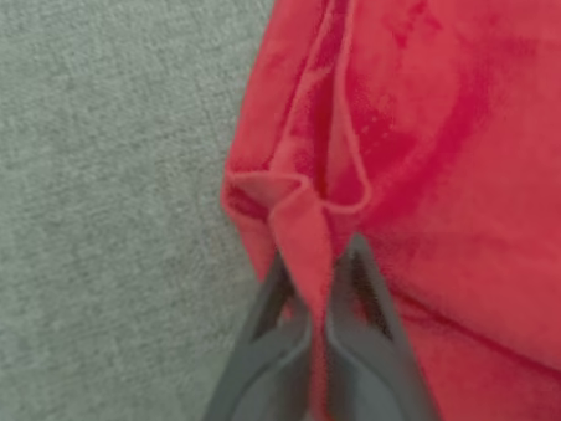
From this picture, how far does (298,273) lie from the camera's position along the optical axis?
89 millimetres

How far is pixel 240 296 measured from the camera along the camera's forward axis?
0.329 feet

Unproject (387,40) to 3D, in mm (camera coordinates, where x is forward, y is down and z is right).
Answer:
(113, -32, 20)

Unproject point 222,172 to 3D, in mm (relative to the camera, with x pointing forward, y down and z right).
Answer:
(107, -7, -10)

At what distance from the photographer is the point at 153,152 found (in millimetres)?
110

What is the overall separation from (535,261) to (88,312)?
0.073 metres

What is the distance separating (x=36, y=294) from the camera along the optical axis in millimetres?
102

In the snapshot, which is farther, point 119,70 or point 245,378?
point 119,70

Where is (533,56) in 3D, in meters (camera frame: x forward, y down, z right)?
(0.111, -0.029, 0.047)

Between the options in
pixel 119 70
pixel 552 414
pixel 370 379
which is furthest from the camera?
pixel 119 70

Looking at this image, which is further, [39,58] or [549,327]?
[39,58]

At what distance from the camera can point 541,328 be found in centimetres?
9.4

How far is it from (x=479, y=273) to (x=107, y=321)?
60 millimetres

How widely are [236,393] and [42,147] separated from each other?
65 mm

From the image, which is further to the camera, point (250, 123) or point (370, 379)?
point (250, 123)

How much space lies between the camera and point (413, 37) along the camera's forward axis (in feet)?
0.374

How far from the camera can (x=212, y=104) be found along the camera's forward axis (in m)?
0.113

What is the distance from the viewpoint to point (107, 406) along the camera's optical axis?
0.096 m

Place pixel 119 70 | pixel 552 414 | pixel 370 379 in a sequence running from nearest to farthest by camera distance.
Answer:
1. pixel 370 379
2. pixel 552 414
3. pixel 119 70

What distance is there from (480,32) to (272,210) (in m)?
0.056

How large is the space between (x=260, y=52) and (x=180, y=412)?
66 millimetres

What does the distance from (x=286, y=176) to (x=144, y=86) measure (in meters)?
0.036

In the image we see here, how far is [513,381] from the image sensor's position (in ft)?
0.312
